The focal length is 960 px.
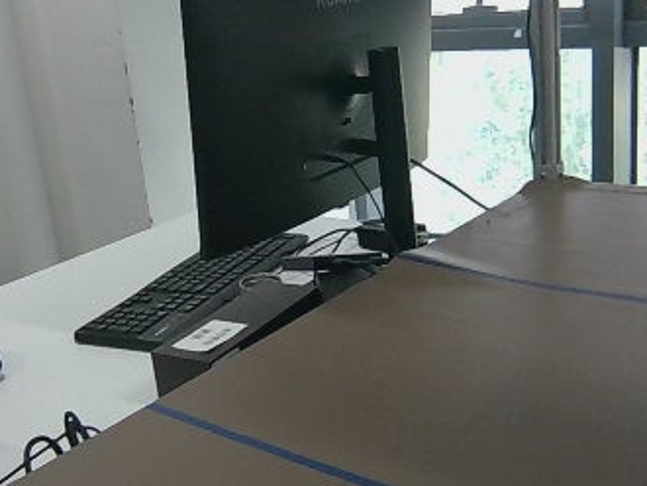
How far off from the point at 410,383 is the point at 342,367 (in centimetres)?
8.1

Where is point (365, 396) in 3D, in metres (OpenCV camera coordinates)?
(0.036, 0.133, 0.815)

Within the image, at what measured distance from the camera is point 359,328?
96.8 cm

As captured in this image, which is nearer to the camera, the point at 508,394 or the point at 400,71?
the point at 508,394

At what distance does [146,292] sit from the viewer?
1.278 meters

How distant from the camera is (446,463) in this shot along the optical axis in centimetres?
69.5

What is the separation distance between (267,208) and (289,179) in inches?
1.97

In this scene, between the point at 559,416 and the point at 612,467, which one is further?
the point at 559,416

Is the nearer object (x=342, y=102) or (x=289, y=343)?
(x=289, y=343)

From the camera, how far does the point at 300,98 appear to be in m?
1.184

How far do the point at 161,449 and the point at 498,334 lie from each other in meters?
0.342

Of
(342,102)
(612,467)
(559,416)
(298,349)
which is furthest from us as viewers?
(342,102)

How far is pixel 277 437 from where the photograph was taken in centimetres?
76.3

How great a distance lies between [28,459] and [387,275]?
0.456 m

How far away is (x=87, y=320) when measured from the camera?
121.4 centimetres

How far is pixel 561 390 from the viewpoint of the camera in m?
0.780

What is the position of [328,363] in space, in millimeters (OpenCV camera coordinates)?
(5, 114, 892)

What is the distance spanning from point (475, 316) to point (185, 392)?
30.2 cm

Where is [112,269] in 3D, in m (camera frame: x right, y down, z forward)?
(-0.312, 0.040, 1.416)

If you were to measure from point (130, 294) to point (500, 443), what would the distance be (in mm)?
703

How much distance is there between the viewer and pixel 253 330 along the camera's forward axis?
100.5 cm

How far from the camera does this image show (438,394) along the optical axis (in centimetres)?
80.3

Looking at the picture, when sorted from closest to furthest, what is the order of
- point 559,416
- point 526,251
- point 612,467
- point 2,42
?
point 612,467 < point 559,416 < point 526,251 < point 2,42
